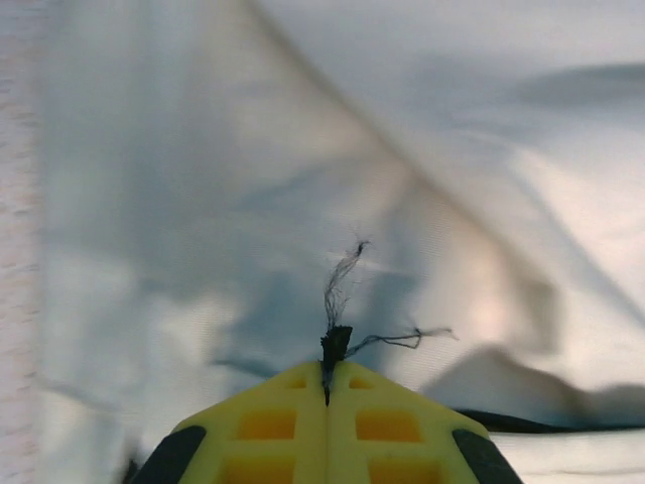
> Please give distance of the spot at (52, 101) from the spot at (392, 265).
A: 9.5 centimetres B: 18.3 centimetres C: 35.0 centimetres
B
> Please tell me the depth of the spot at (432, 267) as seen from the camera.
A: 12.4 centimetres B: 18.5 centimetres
B
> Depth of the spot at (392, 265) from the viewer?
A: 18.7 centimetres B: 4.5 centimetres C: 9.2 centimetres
A
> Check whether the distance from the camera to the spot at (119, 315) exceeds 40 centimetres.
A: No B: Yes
A
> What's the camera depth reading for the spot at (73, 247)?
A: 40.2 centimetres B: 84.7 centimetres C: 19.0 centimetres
C
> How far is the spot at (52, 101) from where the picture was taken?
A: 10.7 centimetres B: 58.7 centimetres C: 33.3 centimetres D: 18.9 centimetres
D
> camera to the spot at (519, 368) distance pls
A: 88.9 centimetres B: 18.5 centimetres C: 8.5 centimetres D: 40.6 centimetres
B
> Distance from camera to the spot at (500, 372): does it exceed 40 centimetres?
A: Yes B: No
B
